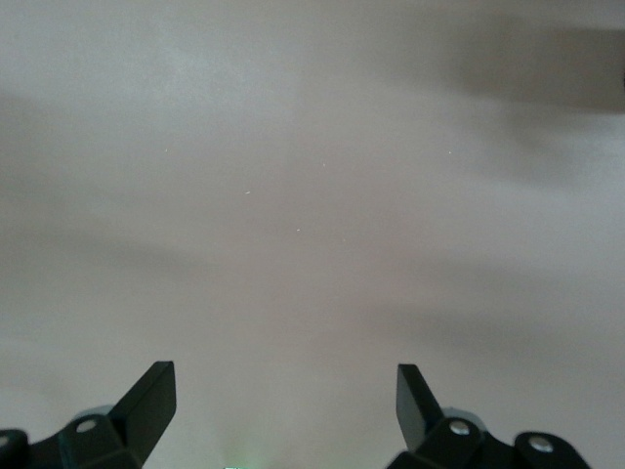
The depth of the spot at pixel <138, 21> is 0.502 metres.
The spot at pixel <296, 59> has a depth from the camera of 0.496 metres.
The spot at pixel <414, 388> is at a depth of 0.127 metres.
The photo places the spot at pixel <399, 96> at a depth of 0.496 metres.
The distance between the camera and the spot at pixel <405, 248> comes out to 0.539 metres.
Along the camera's viewing axis, the spot at pixel <338, 355> is 0.584 metres out.
Looking through the camera, the spot at pixel <215, 124> is about 0.523 metres away.
